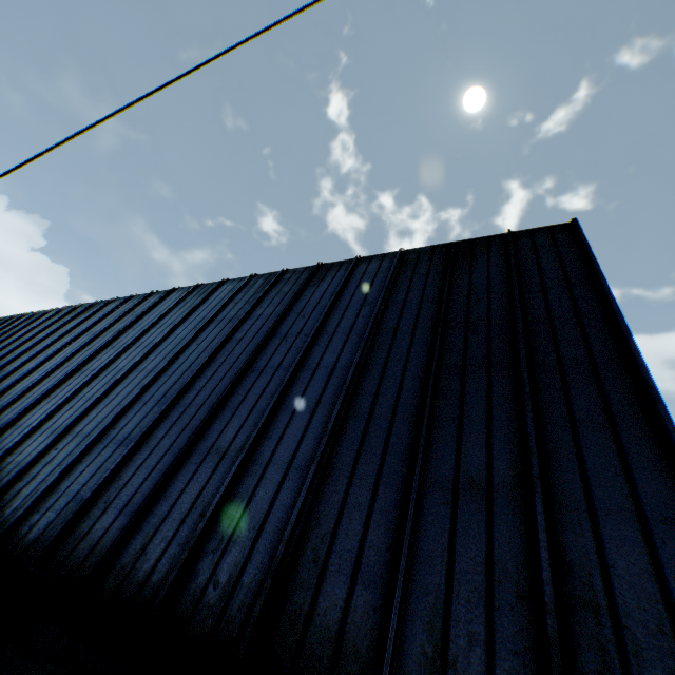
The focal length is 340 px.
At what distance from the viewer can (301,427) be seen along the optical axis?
19.6 ft

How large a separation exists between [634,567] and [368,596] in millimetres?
2608

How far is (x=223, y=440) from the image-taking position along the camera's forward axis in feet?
20.9

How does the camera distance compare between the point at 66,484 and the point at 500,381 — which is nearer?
the point at 500,381

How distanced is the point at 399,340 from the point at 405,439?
2420 millimetres

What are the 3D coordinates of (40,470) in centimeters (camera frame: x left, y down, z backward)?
(661, 297, -751)

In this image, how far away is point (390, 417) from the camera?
552cm

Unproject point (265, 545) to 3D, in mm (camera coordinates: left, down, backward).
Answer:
(968, 2792, -4523)

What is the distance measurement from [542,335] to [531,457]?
2502 millimetres

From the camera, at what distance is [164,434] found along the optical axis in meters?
7.11

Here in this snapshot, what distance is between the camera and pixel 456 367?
5.90 metres

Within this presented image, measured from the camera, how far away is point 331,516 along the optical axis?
455 cm

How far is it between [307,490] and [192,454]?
274 cm

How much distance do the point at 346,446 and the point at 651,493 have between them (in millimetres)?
3655

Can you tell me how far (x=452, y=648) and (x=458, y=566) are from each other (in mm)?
686

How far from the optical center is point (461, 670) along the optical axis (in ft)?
9.99

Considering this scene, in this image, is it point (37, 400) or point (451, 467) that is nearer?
point (451, 467)

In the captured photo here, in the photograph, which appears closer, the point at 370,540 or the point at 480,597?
the point at 480,597

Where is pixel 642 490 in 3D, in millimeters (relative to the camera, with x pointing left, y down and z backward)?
(-3297, 1657, -3645)

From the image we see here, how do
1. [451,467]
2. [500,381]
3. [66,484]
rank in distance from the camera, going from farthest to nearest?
[66,484] → [500,381] → [451,467]

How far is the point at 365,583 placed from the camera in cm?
381

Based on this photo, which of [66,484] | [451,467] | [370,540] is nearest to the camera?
[370,540]

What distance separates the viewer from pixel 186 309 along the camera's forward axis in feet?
40.7
